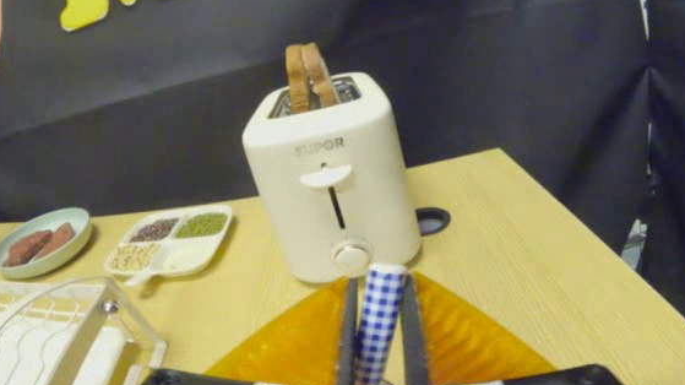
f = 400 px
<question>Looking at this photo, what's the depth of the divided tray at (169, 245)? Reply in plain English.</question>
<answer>45.5 centimetres.</answer>
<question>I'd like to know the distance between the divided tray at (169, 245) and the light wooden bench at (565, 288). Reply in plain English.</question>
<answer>Roughly 42.9 centimetres in a straight line.</answer>
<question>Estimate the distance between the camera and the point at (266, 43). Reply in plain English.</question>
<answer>The depth is 55.0 centimetres.</answer>
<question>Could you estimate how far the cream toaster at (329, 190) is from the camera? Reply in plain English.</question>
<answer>The depth is 29.3 centimetres.</answer>
